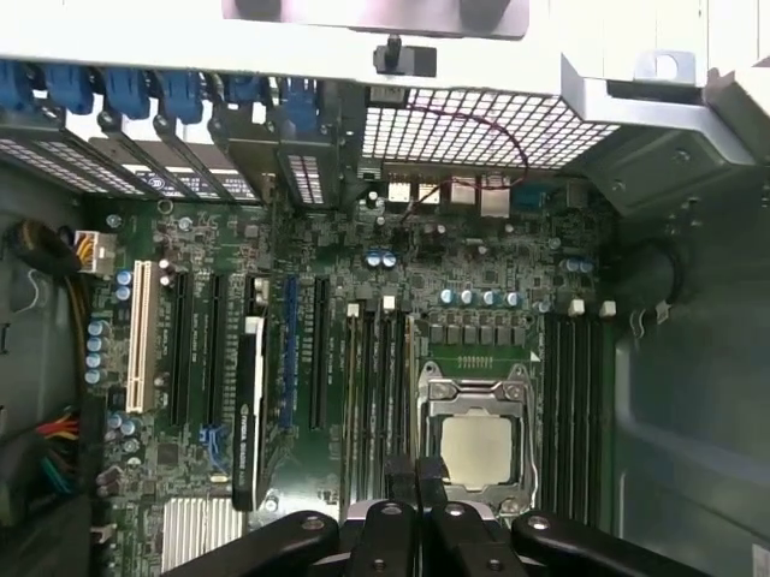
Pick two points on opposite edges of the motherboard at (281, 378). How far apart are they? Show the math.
Physical size ≈ 30.3 cm
Edge pixels: (88, 390), (590, 361)
Apparent size = sqrt((590 - 88)^2 + (390 - 361)^2) = 503 px
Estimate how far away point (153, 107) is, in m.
0.179
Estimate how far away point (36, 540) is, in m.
0.209
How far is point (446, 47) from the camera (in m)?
0.148
